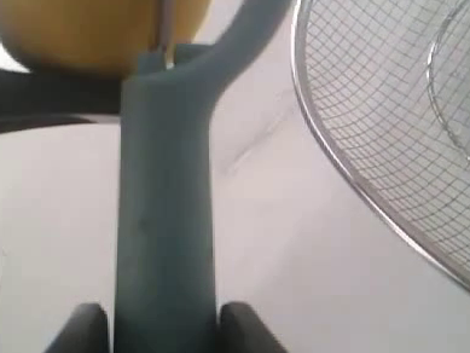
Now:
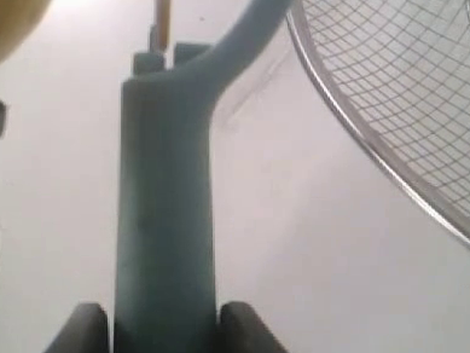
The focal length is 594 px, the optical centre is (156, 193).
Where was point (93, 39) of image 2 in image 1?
hidden
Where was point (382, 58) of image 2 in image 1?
[364, 124]
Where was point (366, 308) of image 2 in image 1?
[346, 325]
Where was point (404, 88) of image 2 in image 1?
[381, 148]
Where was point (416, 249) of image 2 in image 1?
[387, 276]
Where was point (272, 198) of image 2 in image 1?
[267, 233]
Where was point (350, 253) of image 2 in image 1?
[333, 279]
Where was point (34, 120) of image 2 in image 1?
[46, 159]
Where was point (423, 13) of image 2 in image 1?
[395, 93]
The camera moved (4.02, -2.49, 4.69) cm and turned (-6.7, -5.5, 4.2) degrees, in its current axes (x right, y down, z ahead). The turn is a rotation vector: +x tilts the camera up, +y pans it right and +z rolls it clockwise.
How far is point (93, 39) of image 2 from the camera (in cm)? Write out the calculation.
Same point in image 1: hidden, so can't triangulate
Depth ≈ 38.4 cm
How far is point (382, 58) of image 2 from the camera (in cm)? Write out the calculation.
Same point in image 1: (364, 124)
Lens distortion: small
Corrected for the turn = (364, 124) rotated by (6.7, 5.5, -4.2) degrees = (427, 30)
Parallax in x = 427 - 382 = 45 px
Pixels from centre = 427 - 156 = 271 px
Depth = (focal length × move right - pixels from centre × move ahead) / parallax = (594 × 4.02 - 271 × 4.69) / 45 = (2387.88 - 1270.99) / 45 = 1116.89 / 45 = 24.8 cm
